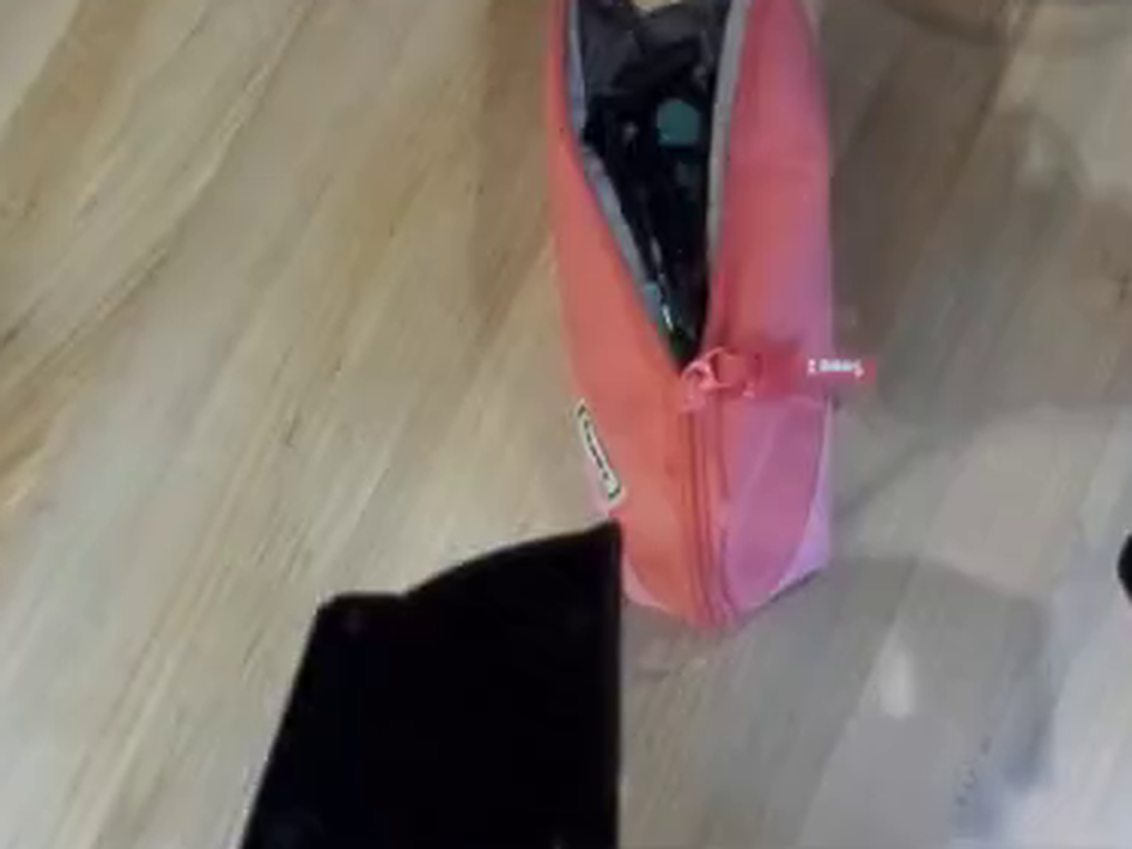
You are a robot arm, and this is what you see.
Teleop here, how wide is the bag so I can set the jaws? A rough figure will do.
Roughly 9 centimeters.
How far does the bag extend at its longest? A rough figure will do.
Roughly 22 centimeters.
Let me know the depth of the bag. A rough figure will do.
Roughly 42 centimeters.
